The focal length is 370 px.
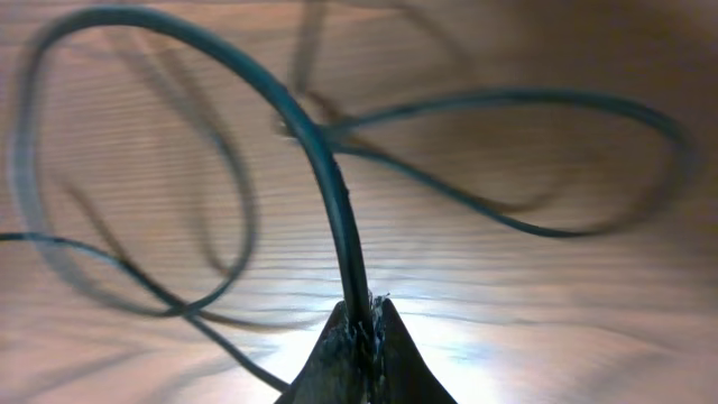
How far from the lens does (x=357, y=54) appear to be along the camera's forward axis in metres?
0.197

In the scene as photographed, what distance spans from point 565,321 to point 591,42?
13.8 centimetres

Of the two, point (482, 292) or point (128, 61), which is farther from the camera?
point (128, 61)

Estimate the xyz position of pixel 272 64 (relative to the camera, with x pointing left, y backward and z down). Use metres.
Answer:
(0.047, -0.205, -0.077)

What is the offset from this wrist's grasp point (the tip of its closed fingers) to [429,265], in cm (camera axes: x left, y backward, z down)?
(-3.8, -9.3, -0.1)

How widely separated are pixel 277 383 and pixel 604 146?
0.209m

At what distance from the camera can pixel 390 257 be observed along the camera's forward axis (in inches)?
7.54

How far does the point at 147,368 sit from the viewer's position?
0.703ft

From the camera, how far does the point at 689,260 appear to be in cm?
16.8

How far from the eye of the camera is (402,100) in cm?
19.2

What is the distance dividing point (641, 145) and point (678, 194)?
0.028 metres

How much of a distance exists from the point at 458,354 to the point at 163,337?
168 millimetres

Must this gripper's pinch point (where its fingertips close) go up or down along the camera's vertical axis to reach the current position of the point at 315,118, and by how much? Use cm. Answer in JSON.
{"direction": "up", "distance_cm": 8.0}

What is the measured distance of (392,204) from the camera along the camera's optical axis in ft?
0.630

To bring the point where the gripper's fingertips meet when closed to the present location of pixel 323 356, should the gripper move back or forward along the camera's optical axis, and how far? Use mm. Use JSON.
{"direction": "back", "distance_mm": 25}

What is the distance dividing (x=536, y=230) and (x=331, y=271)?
107 mm

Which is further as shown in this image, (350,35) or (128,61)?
(128,61)

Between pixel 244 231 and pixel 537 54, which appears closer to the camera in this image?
pixel 537 54

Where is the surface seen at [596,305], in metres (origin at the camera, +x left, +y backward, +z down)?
(-0.116, -0.174, 0.051)

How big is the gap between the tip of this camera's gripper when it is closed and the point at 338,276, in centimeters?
10.2

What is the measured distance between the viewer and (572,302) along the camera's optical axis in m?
0.176

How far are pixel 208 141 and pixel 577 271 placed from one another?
0.208 meters

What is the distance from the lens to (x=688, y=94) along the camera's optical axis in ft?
0.556

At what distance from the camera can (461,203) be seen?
0.186 meters

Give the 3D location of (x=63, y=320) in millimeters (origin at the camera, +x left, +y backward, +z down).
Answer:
(182, -225, 75)
